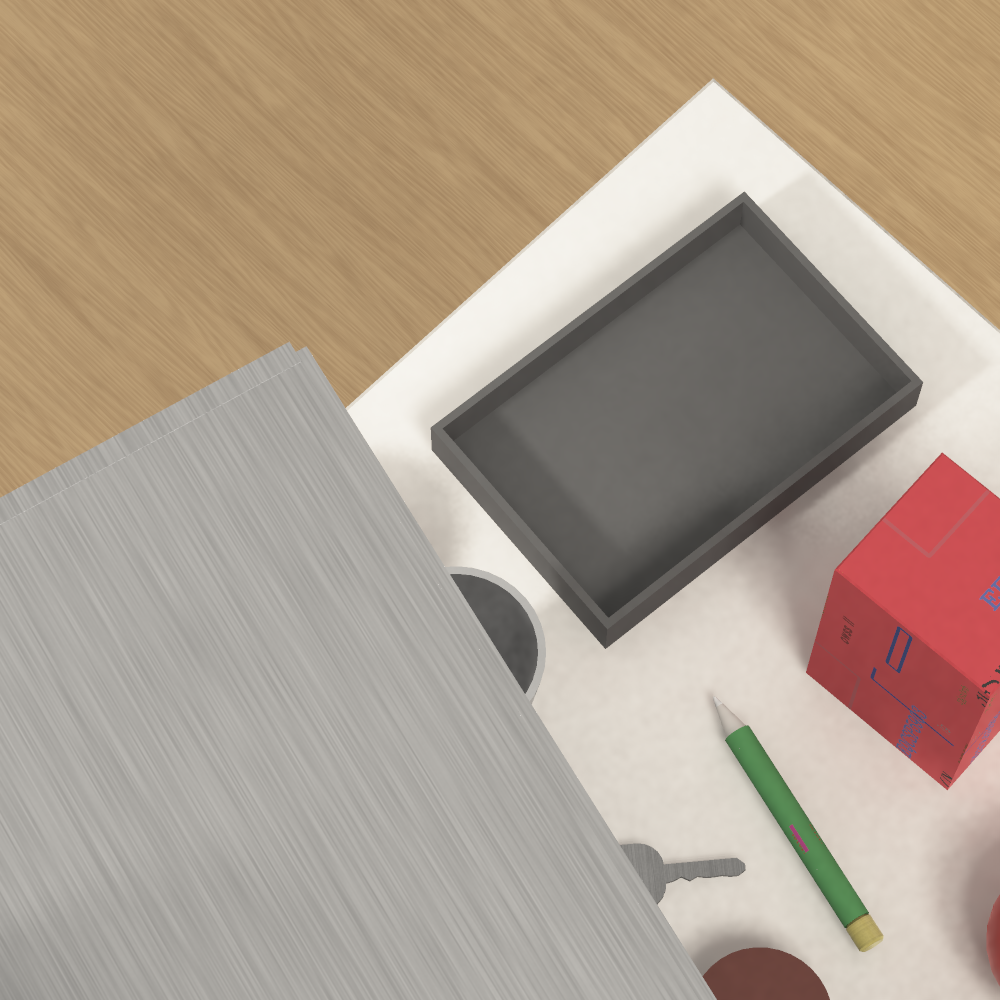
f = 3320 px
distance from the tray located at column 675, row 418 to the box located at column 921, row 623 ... 0.6 feet
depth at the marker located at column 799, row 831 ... 4.2 feet
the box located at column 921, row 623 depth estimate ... 3.9 feet
